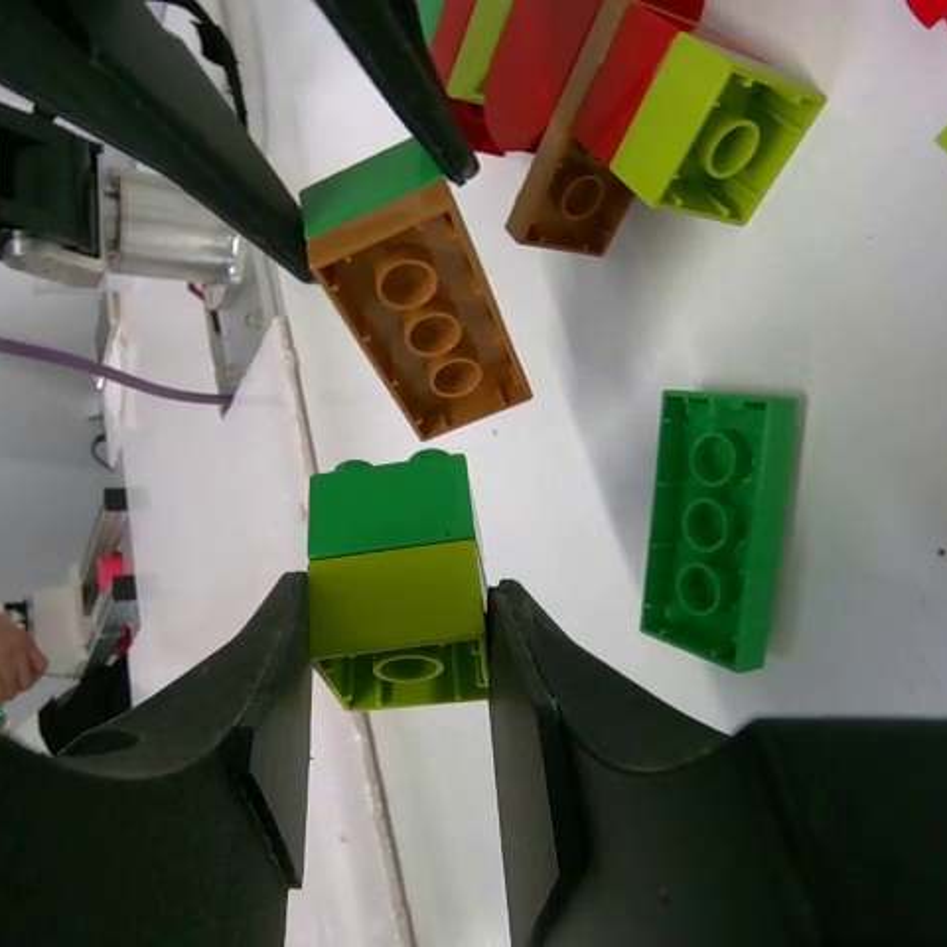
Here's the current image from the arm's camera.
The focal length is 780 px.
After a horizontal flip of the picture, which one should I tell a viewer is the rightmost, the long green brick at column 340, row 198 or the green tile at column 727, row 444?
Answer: The long green brick
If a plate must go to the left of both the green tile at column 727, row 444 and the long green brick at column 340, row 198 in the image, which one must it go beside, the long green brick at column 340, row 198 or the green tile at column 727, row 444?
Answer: The long green brick
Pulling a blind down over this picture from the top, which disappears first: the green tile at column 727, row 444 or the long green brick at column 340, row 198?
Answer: The long green brick
